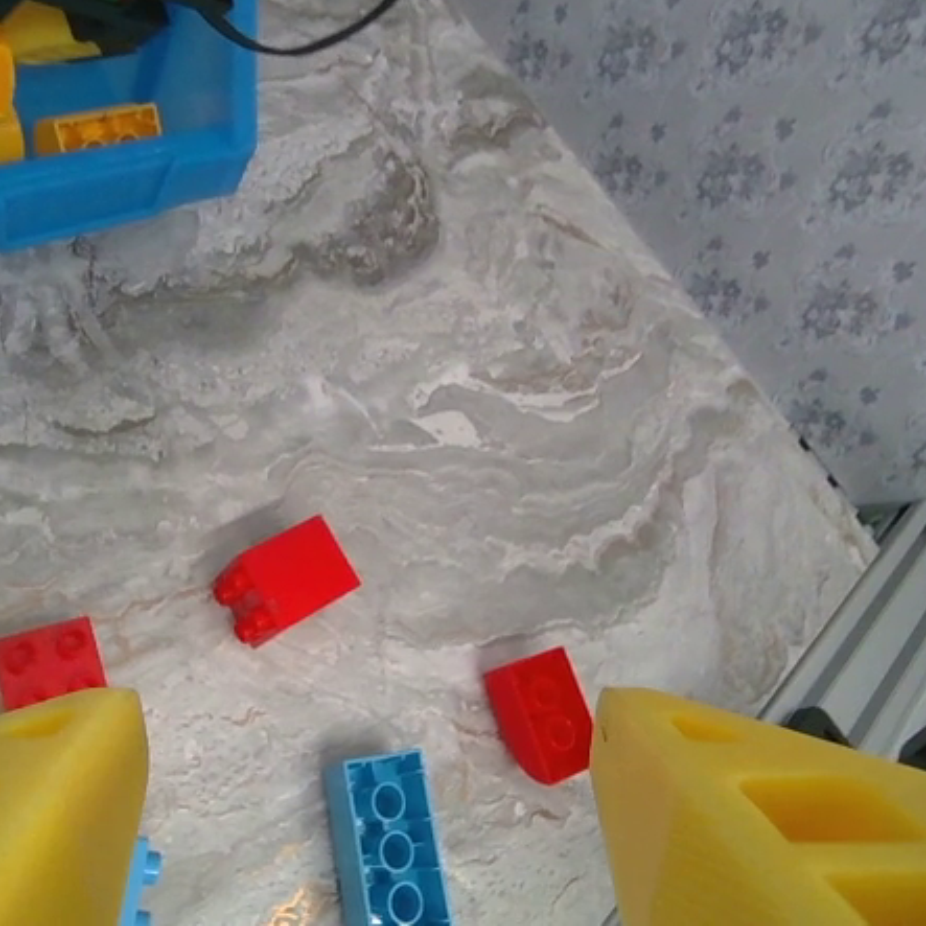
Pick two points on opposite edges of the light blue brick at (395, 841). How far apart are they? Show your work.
Actual size: about 3.7 cm
Opposite edges: (333, 851), (436, 836)
Size in pixels = sqrt((436 - 333)^2 + (851 - 836)^2) = 104 px
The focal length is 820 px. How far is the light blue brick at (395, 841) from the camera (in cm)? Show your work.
Distance from the camera = focal length * actual size / size in pixels = 820 * 3.7 / 104 = 29.2 cm
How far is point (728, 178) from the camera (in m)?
0.558
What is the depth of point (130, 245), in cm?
37.0
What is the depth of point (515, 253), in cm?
47.7
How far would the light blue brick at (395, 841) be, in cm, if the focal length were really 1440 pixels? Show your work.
Distance from the camera = focal length * actual size / size in pixels = 1440 * 3.7 / 104 = 51.2 cm
